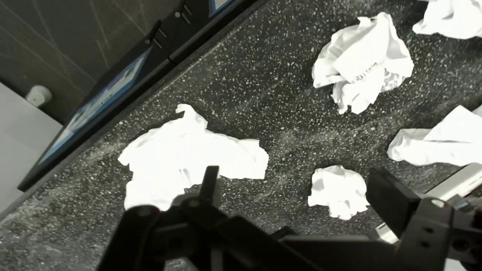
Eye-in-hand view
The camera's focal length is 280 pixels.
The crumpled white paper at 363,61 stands 4.5 centimeters high.
